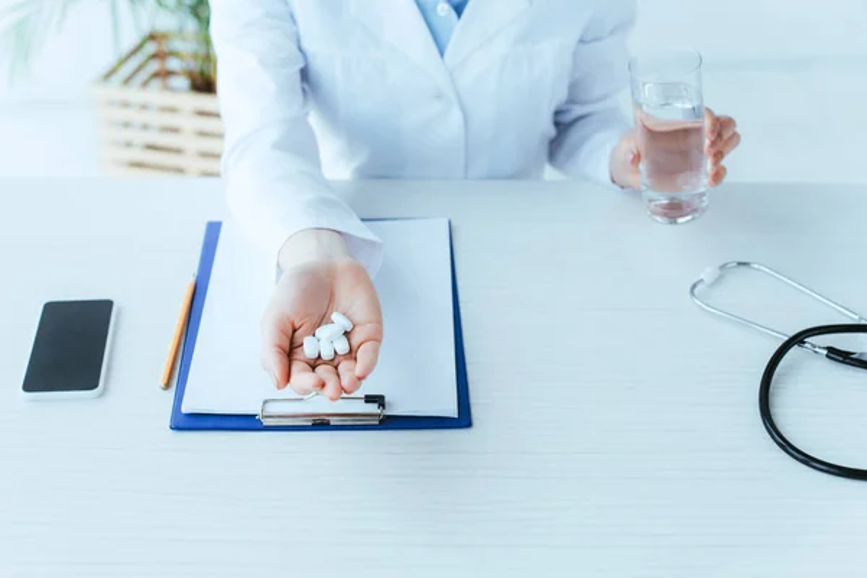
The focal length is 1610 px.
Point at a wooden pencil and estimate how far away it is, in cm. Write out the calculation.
Location: (178, 335)
Opposite edges: (164, 387), (194, 276)
Span in pixels = √((194 - 164)² + (387 - 276)²) = 115 px
True span ≈ 9.3 cm
Depth = focal length · true span / span in pixels = 1610 · 9.3 / 115 = 130.2 cm
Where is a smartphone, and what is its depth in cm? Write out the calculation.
Location: (70, 350)
Opposite edges: (46, 398), (96, 299)
Span in pixels = √((96 - 46)² + (398 - 299)²) = 111 px
True span ≈ 9.1 cm
Depth = focal length · true span / span in pixels = 1610 · 9.1 / 111 = 132.0 cm
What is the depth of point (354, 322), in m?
1.29
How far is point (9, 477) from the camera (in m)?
1.23
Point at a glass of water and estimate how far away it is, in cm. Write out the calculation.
Location: (671, 133)
Opposite edges: (665, 49), (678, 223)
Span in pixels = √((678 - 665)² + (223 - 49)²) = 174 px
True span ≈ 15.0 cm
Depth = focal length · true span / span in pixels = 1610 · 15.0 / 174 = 138.8 cm
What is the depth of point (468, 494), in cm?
120.6
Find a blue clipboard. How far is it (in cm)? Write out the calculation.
Location: (253, 421)
Opposite edges: (184, 351), (467, 400)
Span in pixels = √((467 - 184)² + (400 - 351)²) = 287 px
True span ≈ 22.5 cm
Depth = focal length · true span / span in pixels = 1610 · 22.5 / 287 = 126.2 cm
